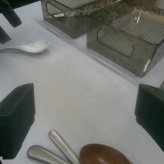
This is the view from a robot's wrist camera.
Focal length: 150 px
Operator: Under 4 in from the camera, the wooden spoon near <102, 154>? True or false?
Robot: false
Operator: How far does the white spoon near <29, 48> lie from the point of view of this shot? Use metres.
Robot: ~0.347 m
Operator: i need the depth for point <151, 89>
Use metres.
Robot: ~0.091 m
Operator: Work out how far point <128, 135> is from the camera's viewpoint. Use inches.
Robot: ~8.8 in
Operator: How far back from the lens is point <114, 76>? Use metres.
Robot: ~0.303 m
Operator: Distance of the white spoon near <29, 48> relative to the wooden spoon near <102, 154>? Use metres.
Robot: ~0.279 m
